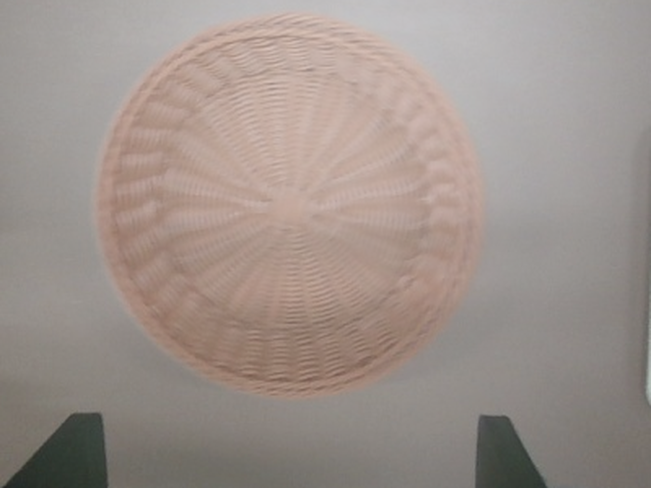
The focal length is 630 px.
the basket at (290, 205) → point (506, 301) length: 201 millimetres
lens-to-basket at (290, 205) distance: 516 millimetres
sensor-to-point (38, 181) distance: 539 millimetres
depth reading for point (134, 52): 511 millimetres
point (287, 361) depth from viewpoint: 521 millimetres
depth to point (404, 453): 571 millimetres
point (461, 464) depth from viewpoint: 570 millimetres
